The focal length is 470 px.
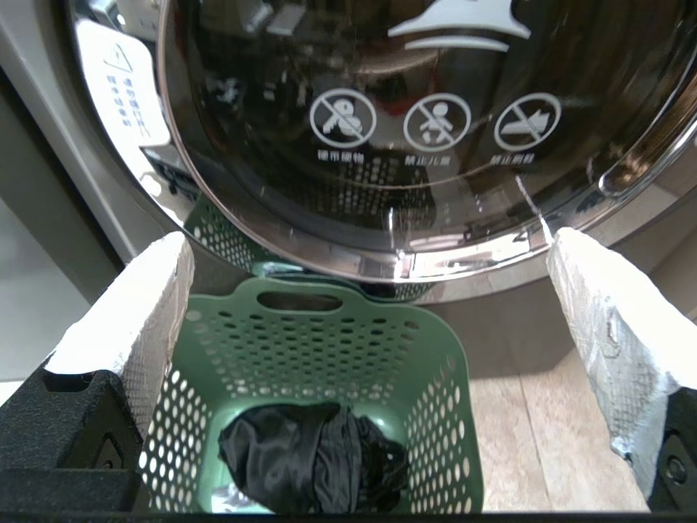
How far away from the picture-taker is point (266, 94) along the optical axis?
35.4cm

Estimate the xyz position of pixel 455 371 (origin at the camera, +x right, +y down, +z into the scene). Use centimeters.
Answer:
(12.1, 12.5, 54.8)

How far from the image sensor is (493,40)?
1.088 feet

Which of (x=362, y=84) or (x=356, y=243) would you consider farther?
(x=356, y=243)

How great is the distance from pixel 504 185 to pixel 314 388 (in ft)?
1.467

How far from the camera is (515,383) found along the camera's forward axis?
822 millimetres

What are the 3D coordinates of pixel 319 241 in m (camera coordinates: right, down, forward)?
(-0.031, -0.021, 0.485)

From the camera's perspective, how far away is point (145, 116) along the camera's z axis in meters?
0.353

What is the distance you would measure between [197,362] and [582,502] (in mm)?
605

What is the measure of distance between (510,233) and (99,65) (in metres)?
0.390

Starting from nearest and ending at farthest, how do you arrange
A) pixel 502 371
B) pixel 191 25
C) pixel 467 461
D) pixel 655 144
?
pixel 191 25, pixel 655 144, pixel 467 461, pixel 502 371

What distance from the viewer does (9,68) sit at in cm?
34.9

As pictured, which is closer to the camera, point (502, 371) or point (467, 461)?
point (467, 461)

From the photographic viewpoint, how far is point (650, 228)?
509mm

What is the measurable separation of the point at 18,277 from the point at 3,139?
20.1cm

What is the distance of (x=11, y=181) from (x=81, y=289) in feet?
0.592

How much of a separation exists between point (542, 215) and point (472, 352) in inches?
12.29

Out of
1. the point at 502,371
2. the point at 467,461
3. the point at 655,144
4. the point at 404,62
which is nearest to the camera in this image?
the point at 404,62

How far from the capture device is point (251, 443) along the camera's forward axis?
683 millimetres

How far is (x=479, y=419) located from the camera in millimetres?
784

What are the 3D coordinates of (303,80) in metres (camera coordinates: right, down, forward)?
(-0.033, -0.132, 0.347)

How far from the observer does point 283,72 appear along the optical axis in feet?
1.117

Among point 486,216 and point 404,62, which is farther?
point 486,216
